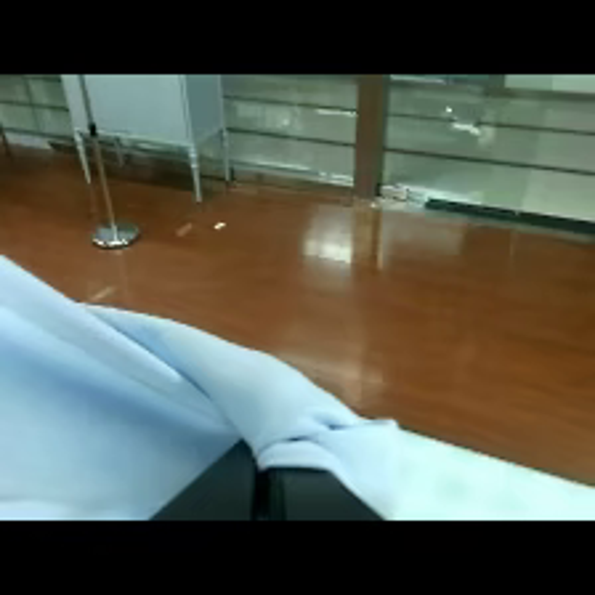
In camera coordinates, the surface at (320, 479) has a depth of 154 mm.
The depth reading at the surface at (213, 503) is 138 mm.
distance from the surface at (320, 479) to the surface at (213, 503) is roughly 30 mm
